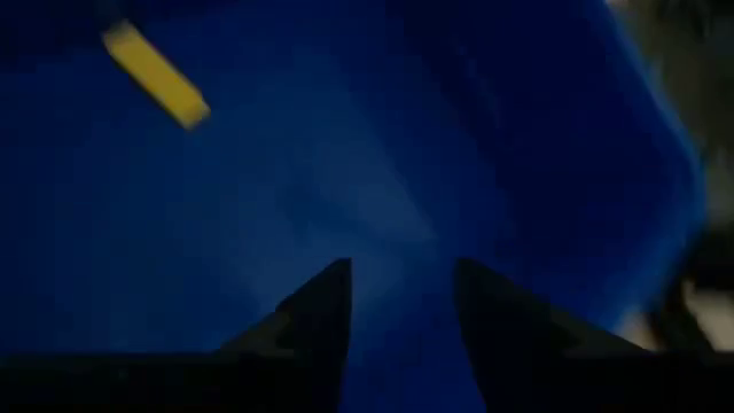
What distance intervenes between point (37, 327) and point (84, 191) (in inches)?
4.03

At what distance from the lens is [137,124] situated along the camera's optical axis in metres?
0.32

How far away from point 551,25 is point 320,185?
0.843 ft

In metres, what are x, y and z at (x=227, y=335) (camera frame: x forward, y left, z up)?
(0.306, 0.117, -0.104)

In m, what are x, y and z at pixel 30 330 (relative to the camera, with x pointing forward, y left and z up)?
(0.254, 0.234, -0.083)

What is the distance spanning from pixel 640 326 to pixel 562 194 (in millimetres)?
285

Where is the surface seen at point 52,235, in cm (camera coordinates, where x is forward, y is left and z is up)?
(27.2, 23.6, -1.9)

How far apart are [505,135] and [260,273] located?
29.9 cm

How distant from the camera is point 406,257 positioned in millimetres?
383

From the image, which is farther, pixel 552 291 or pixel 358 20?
pixel 358 20

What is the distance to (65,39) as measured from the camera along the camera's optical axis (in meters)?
0.29

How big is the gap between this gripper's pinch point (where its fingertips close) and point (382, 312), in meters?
0.26

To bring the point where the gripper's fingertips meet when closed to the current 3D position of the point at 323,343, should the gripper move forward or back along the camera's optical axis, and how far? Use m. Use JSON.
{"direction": "back", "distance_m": 0.038}

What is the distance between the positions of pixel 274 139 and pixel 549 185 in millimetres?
289

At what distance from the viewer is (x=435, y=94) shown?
0.45 meters

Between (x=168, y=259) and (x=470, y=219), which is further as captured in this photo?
(x=470, y=219)

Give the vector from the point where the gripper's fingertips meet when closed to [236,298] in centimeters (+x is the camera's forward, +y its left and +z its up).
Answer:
(20.6, 12.3, -5.7)

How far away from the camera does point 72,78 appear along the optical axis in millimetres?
302

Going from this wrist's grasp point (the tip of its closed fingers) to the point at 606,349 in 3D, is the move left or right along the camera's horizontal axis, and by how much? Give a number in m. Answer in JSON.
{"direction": "right", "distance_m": 0.027}

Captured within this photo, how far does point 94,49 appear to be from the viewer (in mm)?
313

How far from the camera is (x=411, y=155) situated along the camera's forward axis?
0.41 m

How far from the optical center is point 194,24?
13.77 inches

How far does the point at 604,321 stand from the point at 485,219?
198 millimetres

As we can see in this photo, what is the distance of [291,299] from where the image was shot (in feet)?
0.25
